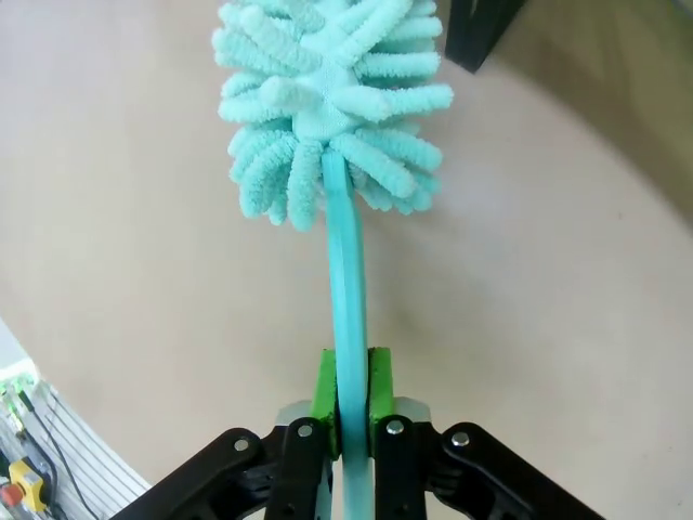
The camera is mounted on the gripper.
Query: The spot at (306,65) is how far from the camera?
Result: approximately 9.3 cm
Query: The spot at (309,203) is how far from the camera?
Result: approximately 10.5 cm
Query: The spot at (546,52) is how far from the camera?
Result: approximately 20.5 cm
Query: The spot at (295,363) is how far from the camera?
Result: approximately 24.9 cm
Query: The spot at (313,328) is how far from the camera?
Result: approximately 24.5 cm
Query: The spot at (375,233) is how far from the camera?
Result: approximately 23.4 cm
